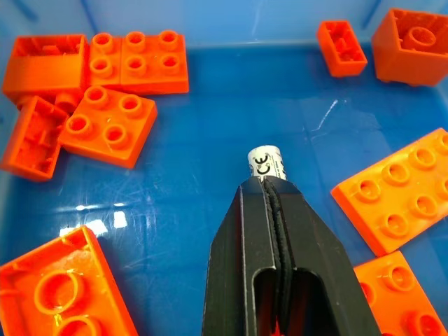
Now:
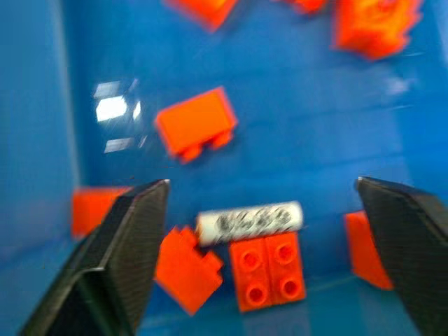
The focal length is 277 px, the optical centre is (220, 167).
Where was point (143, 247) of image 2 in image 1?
on the gripper
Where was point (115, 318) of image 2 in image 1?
on the gripper
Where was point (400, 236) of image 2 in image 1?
on the gripper
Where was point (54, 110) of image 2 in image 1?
out of view
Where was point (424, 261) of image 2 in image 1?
on the gripper
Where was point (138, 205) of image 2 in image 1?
on the gripper
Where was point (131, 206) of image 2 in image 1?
on the gripper
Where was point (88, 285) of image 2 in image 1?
on the gripper
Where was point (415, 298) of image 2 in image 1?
on the gripper
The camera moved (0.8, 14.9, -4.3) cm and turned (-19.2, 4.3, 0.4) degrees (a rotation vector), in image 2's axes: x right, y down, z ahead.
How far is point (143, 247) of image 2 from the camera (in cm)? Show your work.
Same point in image 1: it moves with the camera, so can't triangulate
Estimated depth ≈ 7.4 cm
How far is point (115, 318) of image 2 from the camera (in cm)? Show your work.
Same point in image 1: it moves with the camera, so can't triangulate
Estimated depth ≈ 6.2 cm
